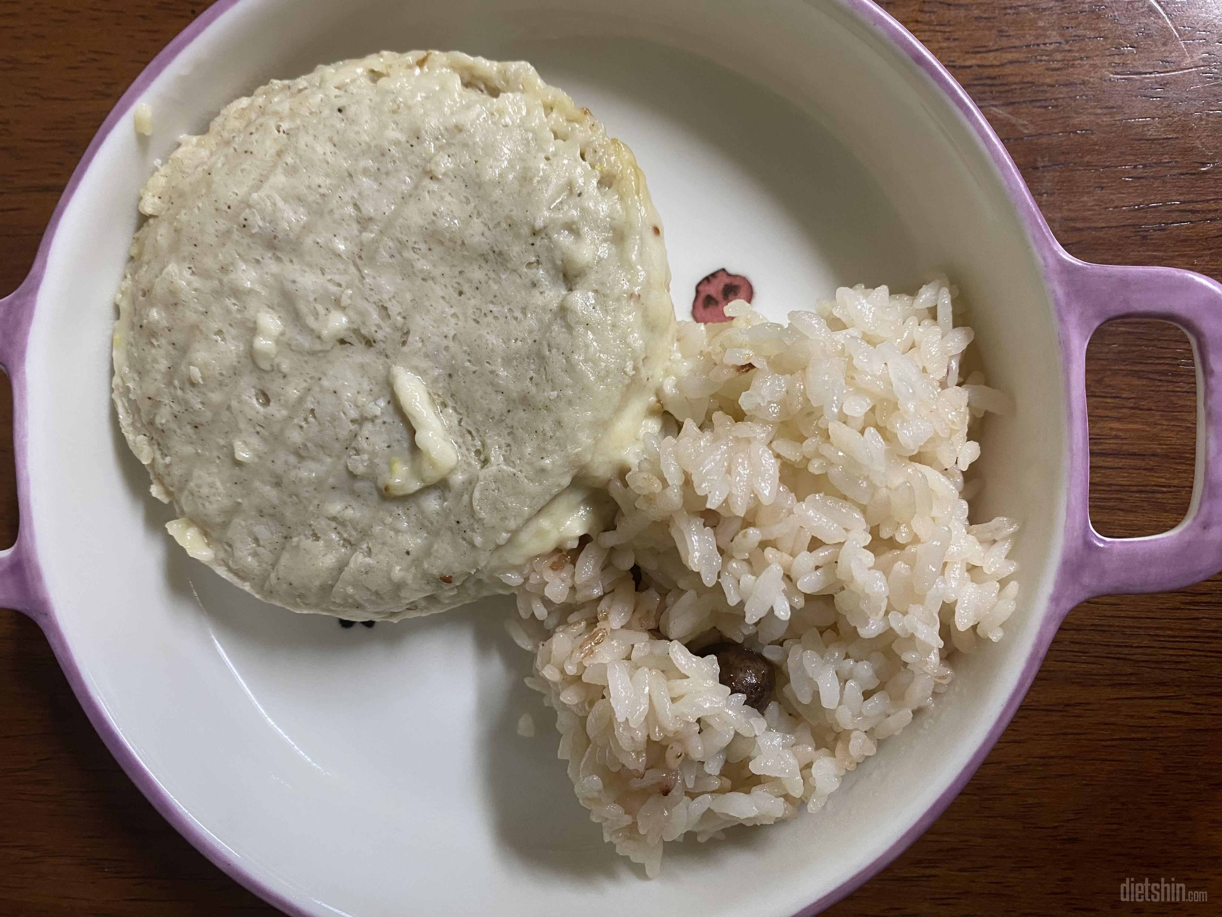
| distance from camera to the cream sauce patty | 13.1cm |
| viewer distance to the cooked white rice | 13.1cm |
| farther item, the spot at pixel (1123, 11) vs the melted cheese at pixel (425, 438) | the spot at pixel (1123, 11) |
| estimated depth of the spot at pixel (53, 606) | 13.8cm |
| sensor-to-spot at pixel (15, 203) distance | 16.1cm |
